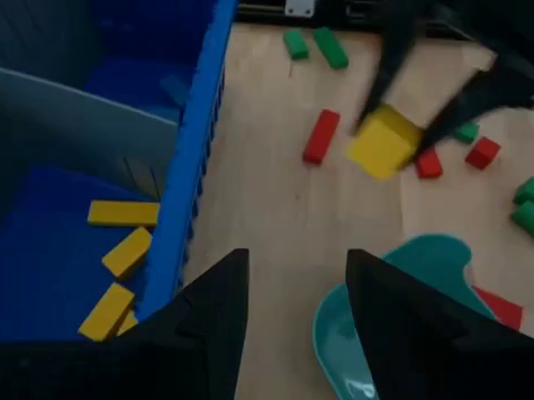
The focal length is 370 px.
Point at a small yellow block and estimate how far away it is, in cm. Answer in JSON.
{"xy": [98, 328], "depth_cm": 39.1}
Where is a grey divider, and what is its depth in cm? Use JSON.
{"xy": [115, 132], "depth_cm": 36.5}
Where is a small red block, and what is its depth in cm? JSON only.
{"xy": [430, 170], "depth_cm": 51.4}
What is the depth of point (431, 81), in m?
0.61
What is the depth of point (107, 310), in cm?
39.9
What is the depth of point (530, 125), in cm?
57.4
